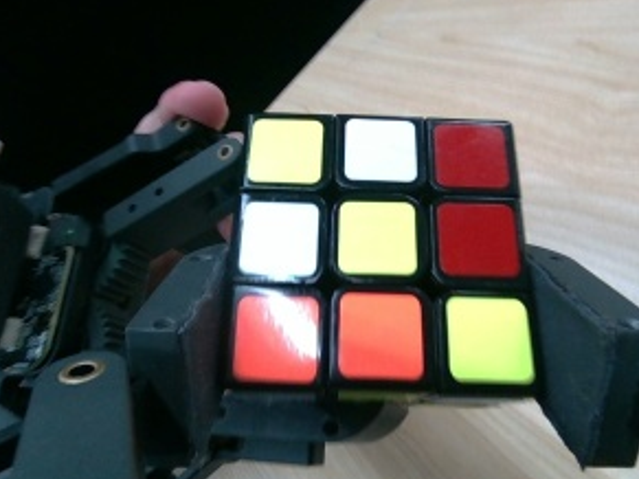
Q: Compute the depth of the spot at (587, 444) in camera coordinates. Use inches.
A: 2.8 inches from the camera.
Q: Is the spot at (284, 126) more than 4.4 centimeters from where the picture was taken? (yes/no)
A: Yes
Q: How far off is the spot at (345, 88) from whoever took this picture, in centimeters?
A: 42.6 centimeters from the camera.
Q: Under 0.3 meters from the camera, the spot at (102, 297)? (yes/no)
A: Yes
